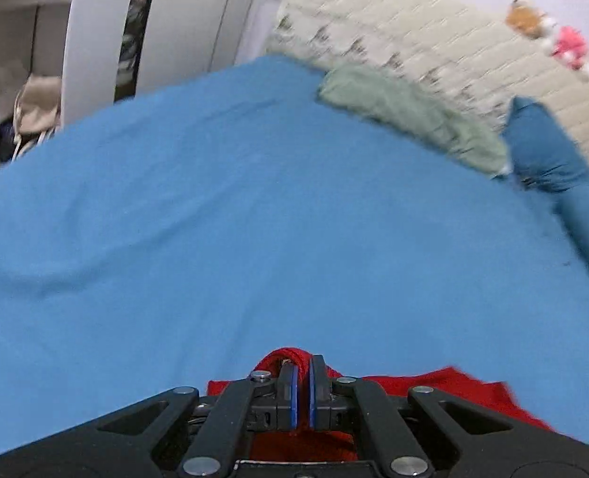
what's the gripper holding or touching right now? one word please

cloth

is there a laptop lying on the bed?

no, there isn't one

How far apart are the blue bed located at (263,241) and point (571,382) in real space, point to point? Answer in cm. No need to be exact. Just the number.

43

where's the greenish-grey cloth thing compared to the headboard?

it's lying on the bed right in front of the headboard.

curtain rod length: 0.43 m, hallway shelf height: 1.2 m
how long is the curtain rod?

the curtain rod is 0.43 m long.

